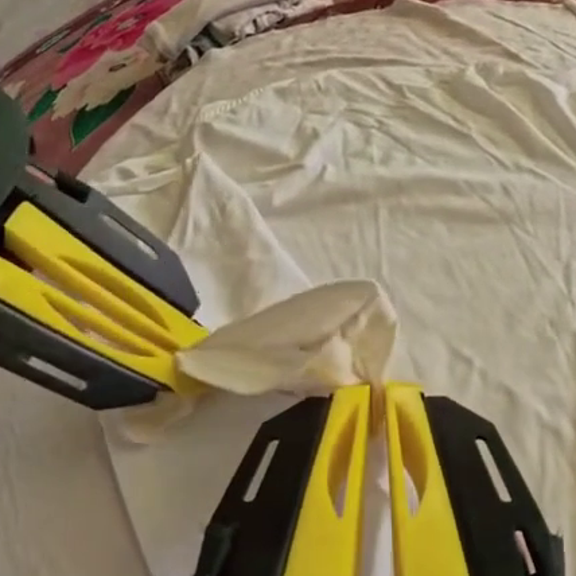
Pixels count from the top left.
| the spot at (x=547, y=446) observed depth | 15.3 centimeters |
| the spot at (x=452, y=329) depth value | 20.0 centimeters |
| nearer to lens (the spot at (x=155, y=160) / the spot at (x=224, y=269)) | the spot at (x=224, y=269) |
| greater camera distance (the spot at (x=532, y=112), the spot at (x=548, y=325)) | the spot at (x=532, y=112) |
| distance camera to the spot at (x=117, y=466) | 21.3 centimeters |
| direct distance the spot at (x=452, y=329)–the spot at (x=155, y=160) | 29.7 centimeters |
